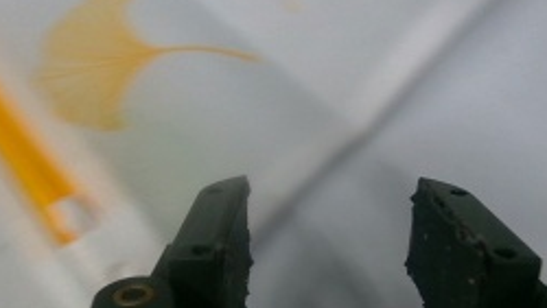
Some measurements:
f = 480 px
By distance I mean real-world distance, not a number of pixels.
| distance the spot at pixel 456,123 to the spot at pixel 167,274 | 4.1 in. |
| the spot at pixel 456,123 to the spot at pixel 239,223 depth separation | 2.1 in. |
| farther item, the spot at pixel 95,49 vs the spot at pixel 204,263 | The spot at pixel 95,49. |
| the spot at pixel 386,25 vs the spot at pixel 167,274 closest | The spot at pixel 167,274. |
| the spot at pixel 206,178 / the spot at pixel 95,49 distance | 2.4 in. |
